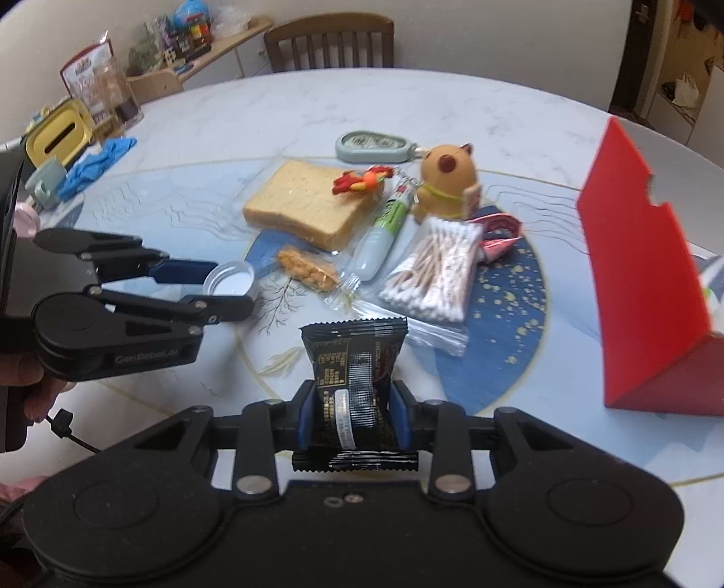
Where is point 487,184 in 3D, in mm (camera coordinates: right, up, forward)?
(126, 119, 289)

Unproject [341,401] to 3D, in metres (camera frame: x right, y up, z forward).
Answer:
(-0.005, -0.036, 0.128)

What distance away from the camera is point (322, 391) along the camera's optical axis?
13.2 cm

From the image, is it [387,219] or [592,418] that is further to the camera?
[387,219]

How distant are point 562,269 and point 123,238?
1.083 feet

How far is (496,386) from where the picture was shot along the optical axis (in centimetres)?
19.3

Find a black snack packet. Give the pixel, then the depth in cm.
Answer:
(353, 376), 13.3 cm

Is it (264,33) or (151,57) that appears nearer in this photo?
(151,57)

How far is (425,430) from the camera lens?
0.09 metres

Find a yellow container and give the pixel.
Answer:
(59, 136)

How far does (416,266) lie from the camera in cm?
21.8

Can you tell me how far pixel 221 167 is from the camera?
1.159ft

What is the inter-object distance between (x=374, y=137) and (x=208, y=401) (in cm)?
29.5

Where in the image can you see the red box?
(647, 281)

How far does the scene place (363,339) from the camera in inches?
5.54

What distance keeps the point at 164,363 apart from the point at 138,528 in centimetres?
11.8

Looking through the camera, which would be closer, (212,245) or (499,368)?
(499,368)

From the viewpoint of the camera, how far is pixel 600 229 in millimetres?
215

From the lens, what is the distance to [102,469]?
0.162ft

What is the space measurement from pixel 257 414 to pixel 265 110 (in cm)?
48.0
